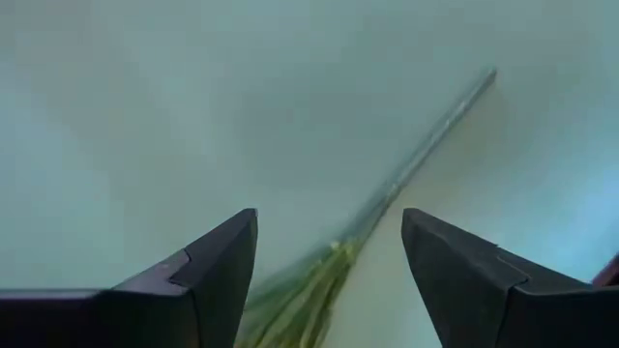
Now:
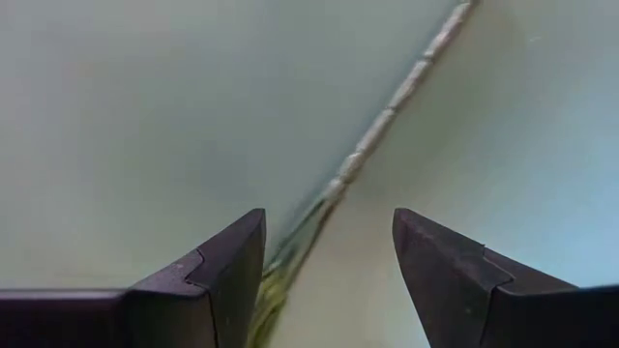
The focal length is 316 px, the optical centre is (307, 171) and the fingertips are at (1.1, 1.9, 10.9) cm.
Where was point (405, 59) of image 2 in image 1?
[438, 116]
